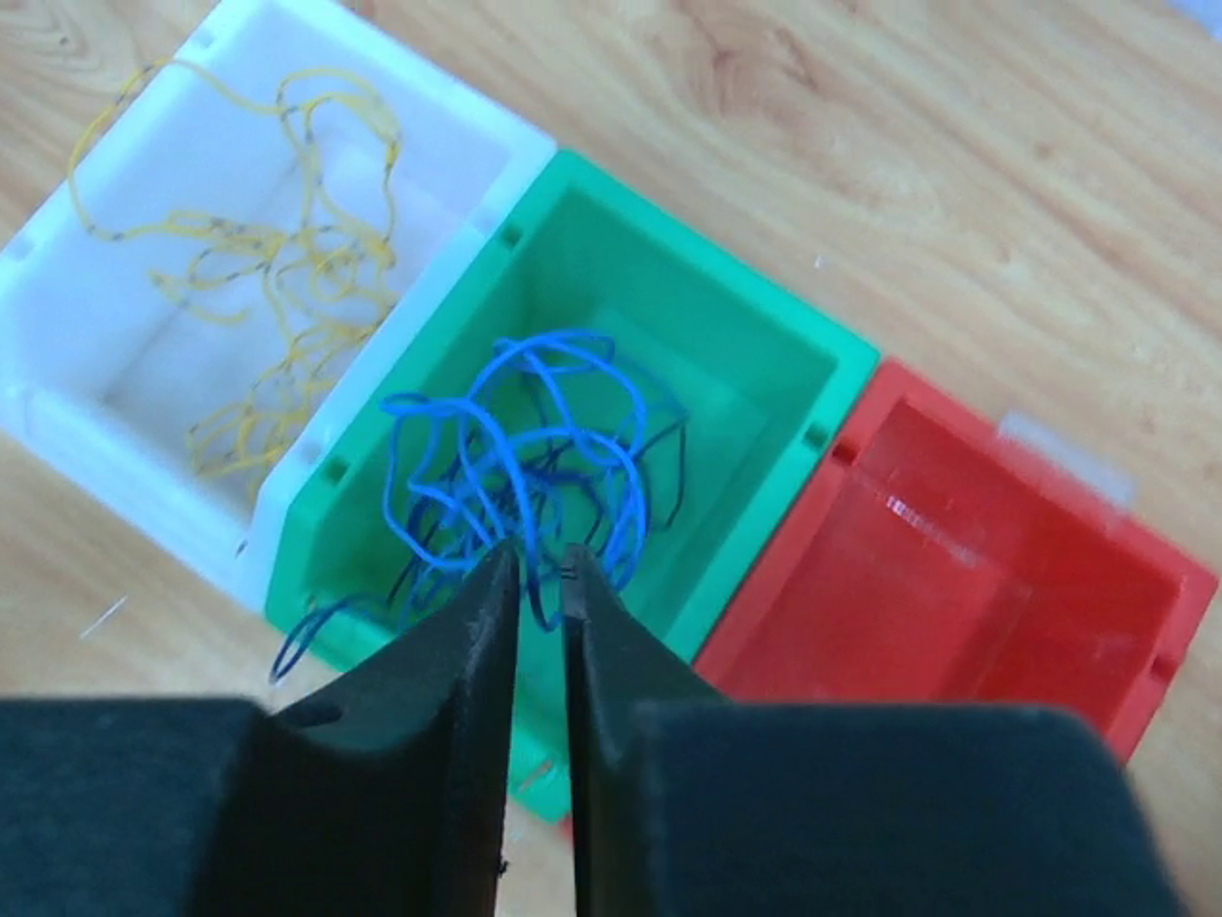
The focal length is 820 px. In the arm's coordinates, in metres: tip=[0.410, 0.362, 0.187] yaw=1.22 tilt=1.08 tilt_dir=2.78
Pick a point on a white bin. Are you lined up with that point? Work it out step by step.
White bin: at (115, 371)
Where the gripper would land if lowered vertically: (546, 598)
Error right in the image ~ -0.167 m
Error up in the image ~ 0.084 m
Image right, in the arm's axes = (cos(yaw), sin(yaw)) = (cos(1.22), sin(1.22)) = (0.344, 0.939)
Image up, in the arm's axes = (-sin(yaw), cos(yaw)) = (-0.939, 0.344)
Move = error right * image right + error up * image up = -0.167 * (0.344, 0.939) + 0.084 * (-0.939, 0.344) = (-0.136, -0.128) m
New position = tip + move = (0.410, 0.362) + (-0.136, -0.128) = (0.274, 0.234) m
Length of the move = sqrt((-0.136)**2 + (-0.128)**2) = 0.187 m
Lined up (within 0.02 m)? 0.187 >= 0.02, so no
